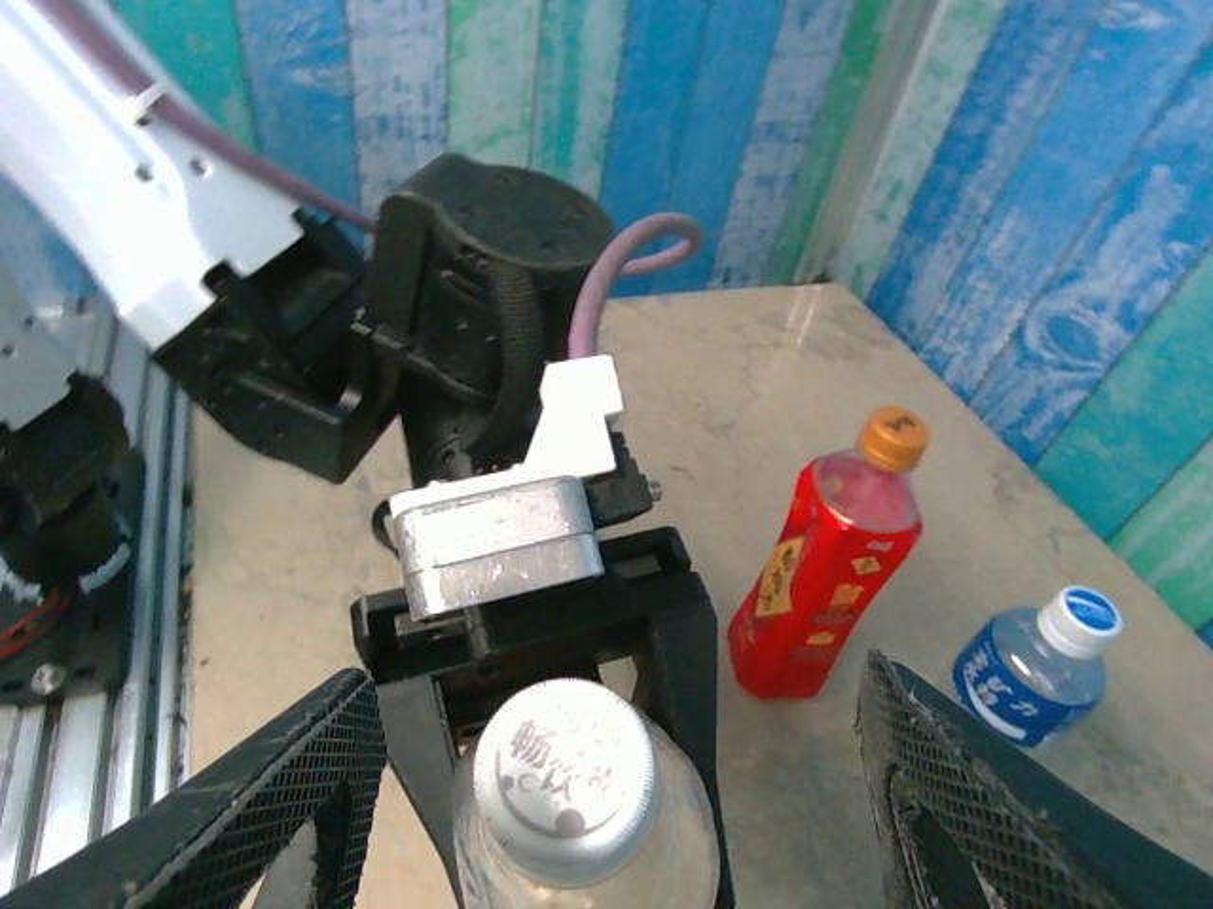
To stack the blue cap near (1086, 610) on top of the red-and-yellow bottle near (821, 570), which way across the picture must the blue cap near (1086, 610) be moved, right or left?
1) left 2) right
1

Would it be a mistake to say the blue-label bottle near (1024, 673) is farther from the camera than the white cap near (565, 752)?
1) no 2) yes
1

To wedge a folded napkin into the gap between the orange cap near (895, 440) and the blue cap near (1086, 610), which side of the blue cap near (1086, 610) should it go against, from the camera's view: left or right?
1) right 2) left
2

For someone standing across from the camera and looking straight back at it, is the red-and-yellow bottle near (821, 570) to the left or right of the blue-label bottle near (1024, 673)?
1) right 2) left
1

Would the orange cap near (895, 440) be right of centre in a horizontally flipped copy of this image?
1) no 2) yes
1

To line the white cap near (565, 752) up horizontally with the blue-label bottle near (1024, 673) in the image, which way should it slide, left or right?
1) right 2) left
1

